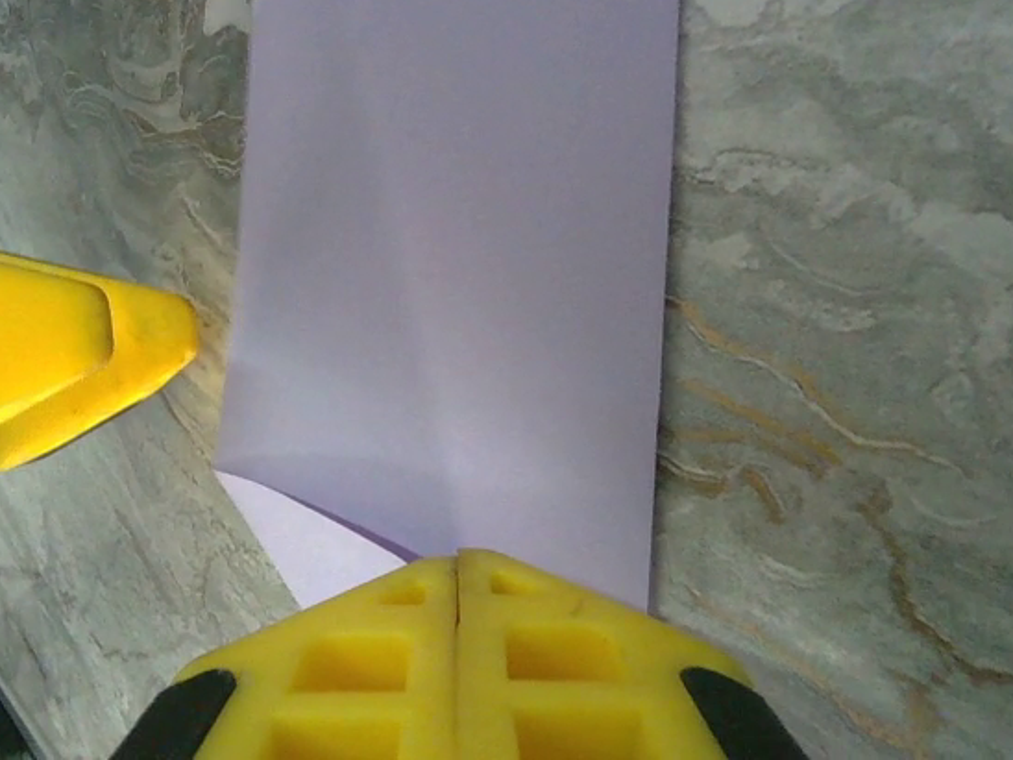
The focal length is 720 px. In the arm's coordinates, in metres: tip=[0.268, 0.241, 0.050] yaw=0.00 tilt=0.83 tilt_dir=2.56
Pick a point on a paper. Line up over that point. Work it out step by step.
Paper: pixel (444, 376)
Where the gripper would land: (598, 525)
Offset right in the image ≈ -0.033 m
Offset up in the image ≈ 0.023 m
Image right, in the arm's axes = (cos(yaw), sin(yaw)) = (cos(0.00), sin(0.00)) = (1.000, 0.000)
Image up, in the arm's axes = (-sin(yaw), cos(yaw)) = (0.000, 1.000)
Move = offset right · image right + offset up · image up = -0.033 · (1.000, 0.000) + 0.023 · (0.000, 1.000) = (-0.033, 0.023) m
Goal = tip + move = (0.268, 0.241) + (-0.033, 0.023) = (0.235, 0.264) m
Length of the move = √((-0.033)² + 0.023²) = 0.040 m
Lined up before moving (within 0.02 m)? 0.040 ≥ 0.02, so no
